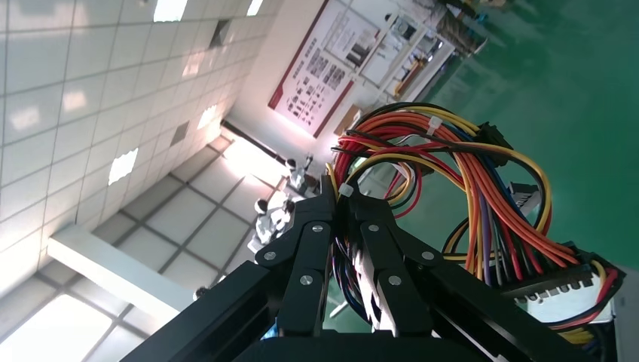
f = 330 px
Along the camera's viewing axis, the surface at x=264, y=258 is 10 cm out.
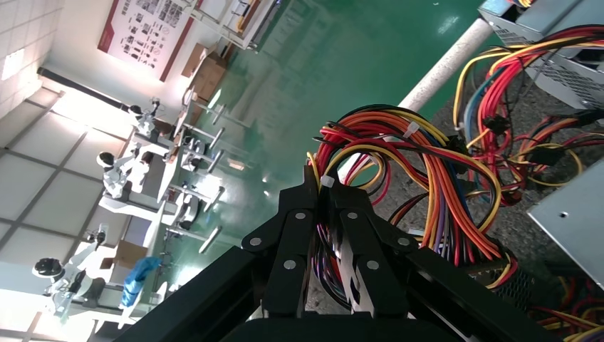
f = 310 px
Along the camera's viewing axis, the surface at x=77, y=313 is 280 cm out.
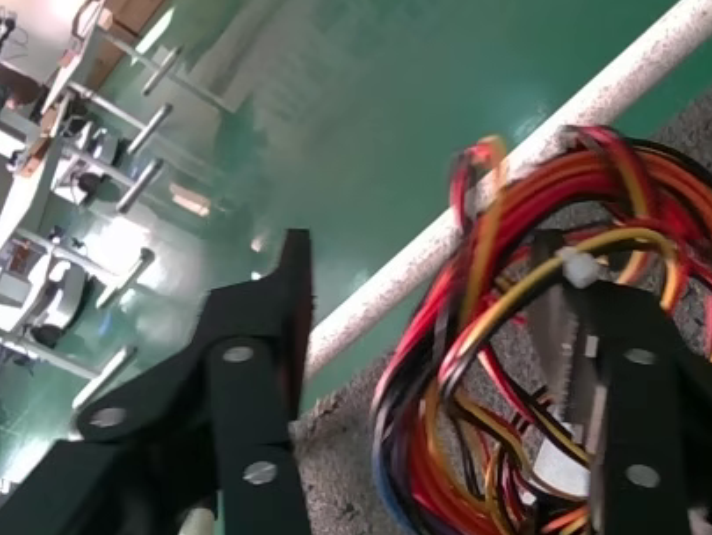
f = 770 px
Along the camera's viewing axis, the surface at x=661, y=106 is 49 cm out.
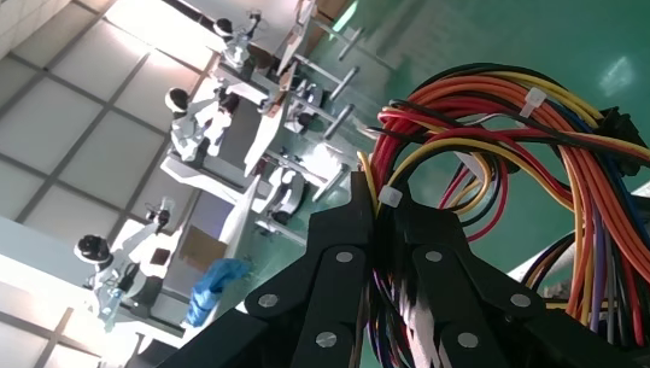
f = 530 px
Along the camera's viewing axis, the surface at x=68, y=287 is 417 cm out.
